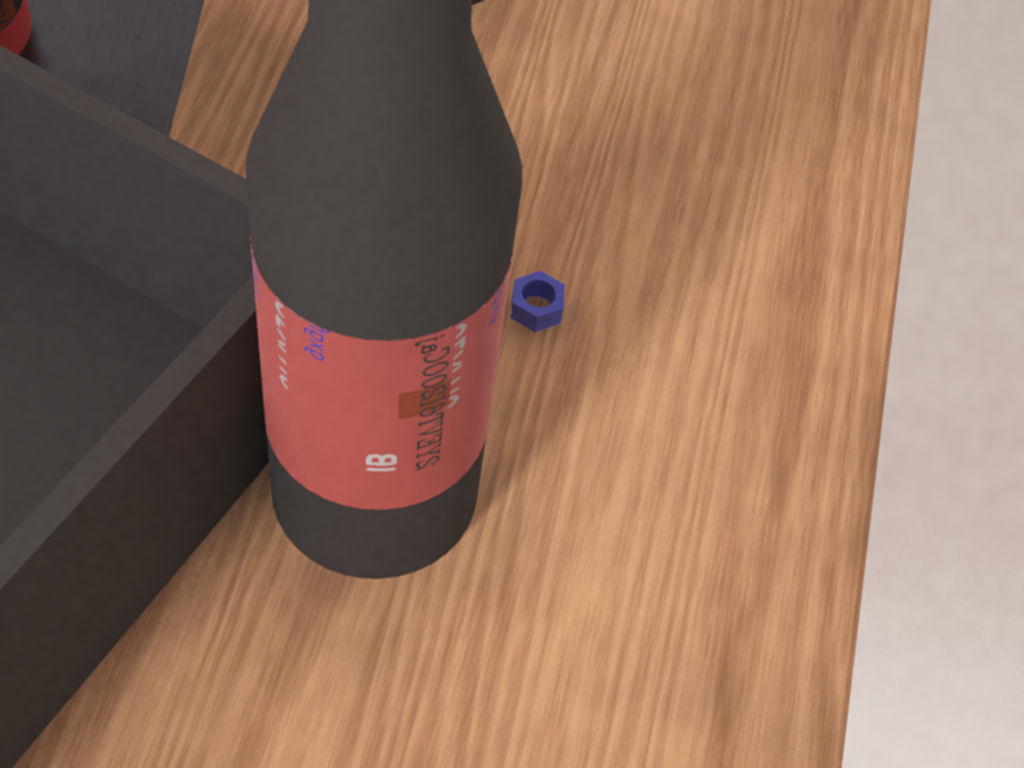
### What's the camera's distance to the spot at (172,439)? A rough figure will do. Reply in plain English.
The spot at (172,439) is at a depth of 38 centimeters.

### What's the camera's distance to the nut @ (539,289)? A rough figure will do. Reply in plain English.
The nut @ (539,289) is at a depth of 49 centimeters.

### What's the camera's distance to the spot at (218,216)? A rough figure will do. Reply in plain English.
The spot at (218,216) is at a depth of 41 centimeters.

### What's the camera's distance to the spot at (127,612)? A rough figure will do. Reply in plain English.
The spot at (127,612) is at a depth of 41 centimeters.

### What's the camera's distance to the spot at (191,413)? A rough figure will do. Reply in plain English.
The spot at (191,413) is at a depth of 38 centimeters.

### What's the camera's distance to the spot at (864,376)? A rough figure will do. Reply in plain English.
The spot at (864,376) is at a depth of 48 centimeters.

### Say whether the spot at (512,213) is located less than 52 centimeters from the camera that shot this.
Yes.

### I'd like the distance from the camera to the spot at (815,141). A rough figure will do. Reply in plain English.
The distance from the camera to the spot at (815,141) comes out to 54 centimeters.

